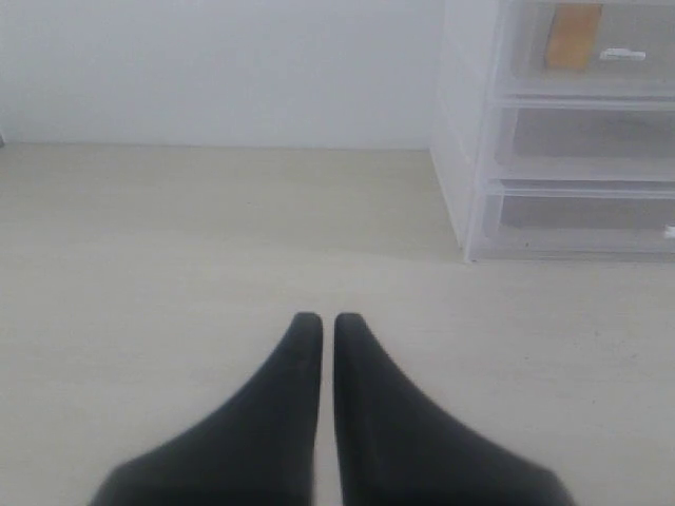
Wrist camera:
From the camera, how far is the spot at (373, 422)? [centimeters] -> 7 centimeters
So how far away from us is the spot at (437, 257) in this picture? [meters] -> 0.47 meters
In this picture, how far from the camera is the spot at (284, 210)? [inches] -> 22 inches
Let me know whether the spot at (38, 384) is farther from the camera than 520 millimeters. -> nope
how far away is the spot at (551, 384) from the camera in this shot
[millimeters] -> 349 millimeters
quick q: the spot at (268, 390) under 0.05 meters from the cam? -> nope
